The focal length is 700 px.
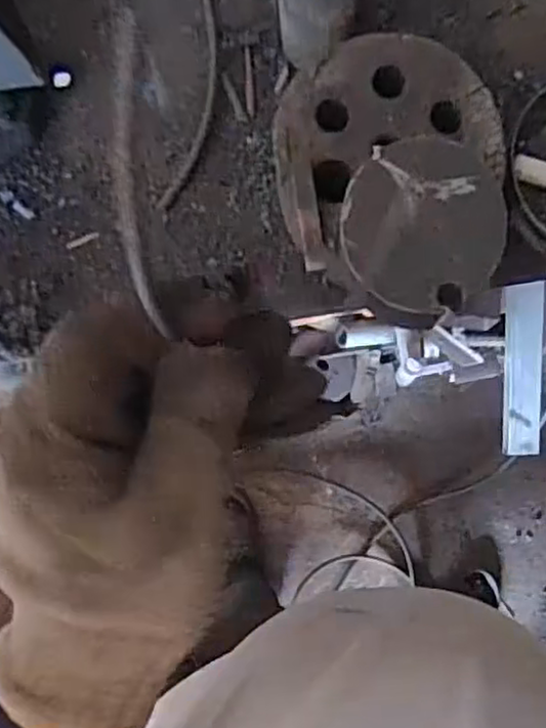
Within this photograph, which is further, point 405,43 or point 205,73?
point 205,73

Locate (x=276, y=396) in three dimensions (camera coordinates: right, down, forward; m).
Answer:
(0.002, 0.013, 0.239)

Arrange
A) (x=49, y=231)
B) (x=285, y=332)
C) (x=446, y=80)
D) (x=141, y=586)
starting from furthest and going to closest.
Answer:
(x=49, y=231) > (x=446, y=80) > (x=285, y=332) > (x=141, y=586)

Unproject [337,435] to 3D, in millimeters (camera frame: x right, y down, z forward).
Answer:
(119, 137, 1271)

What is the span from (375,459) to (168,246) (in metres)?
0.921

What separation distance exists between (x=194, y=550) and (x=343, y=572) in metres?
1.049

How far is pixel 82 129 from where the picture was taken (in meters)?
0.416

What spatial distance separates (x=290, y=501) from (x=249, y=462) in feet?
0.323

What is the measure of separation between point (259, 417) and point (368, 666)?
11.5cm

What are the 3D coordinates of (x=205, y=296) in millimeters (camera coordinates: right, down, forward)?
(-18, -17, 222)

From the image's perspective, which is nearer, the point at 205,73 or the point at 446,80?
the point at 446,80

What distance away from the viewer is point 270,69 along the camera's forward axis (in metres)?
0.416

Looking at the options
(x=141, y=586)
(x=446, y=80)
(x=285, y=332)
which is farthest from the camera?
(x=446, y=80)

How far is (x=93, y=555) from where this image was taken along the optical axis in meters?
0.208

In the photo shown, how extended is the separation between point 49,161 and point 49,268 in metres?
0.054

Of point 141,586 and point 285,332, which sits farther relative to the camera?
point 285,332

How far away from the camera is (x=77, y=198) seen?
0.409m

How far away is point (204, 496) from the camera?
0.216m

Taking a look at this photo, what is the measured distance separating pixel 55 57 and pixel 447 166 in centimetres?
22.4

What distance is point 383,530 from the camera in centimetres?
120.9

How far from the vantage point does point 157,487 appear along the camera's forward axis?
211 millimetres

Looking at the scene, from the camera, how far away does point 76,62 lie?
43.0 cm

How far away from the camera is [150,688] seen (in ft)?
0.739
